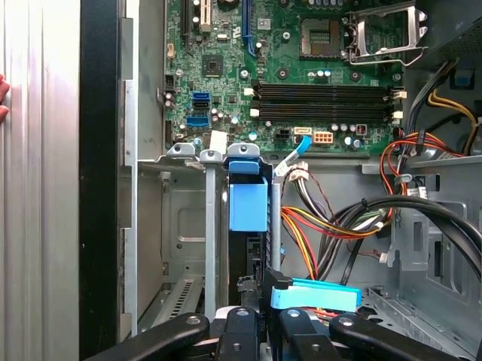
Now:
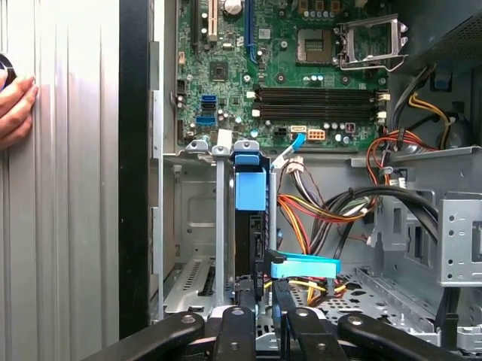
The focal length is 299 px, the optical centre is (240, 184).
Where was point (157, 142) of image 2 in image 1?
[129, 145]
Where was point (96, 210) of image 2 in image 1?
[73, 222]
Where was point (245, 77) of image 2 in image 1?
[243, 73]
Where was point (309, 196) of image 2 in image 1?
[315, 208]
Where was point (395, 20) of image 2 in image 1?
[412, 8]
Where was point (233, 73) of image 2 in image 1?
[229, 68]
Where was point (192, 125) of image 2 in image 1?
[182, 126]
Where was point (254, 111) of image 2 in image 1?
[252, 111]
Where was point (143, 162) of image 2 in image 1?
[111, 171]
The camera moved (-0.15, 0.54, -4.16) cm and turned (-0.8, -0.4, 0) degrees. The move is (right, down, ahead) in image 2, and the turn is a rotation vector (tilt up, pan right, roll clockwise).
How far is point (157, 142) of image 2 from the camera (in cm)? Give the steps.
Match in image 1: (129, 145)
Lens distortion: small
Without the rotation = (129, 145) rotated by (0.8, 0.4, 0) degrees = (131, 141)
Parallax in x = 131 - 157 = -26 px
Pixels from centre = 131 - 240 = -109 px
Depth = (focal length * move right - pixels from centre * move ahead) / parallax = (299 * (-0.15) - (-109) * (-4.16)) / (-26) = (-44.85 - 453.44) / (-26) = -498.29 / (-26) = 19.2 cm
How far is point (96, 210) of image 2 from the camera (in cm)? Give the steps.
Match in image 1: (73, 222)
Lens distortion: small
Without the rotation = (73, 222) rotated by (0.8, 0.4, 0) degrees = (76, 218)
Parallax in x = 76 - 96 = -20 px
Pixels from centre = 76 - 240 = -164 px
Depth = (focal length * move right - pixels from centre * move ahead) / parallax = (299 * (-0.15) - (-164) * (-4.16)) / (-20) = (-44.85 - 682.24) / (-20) = -727.09 / (-20) = 36.4 cm
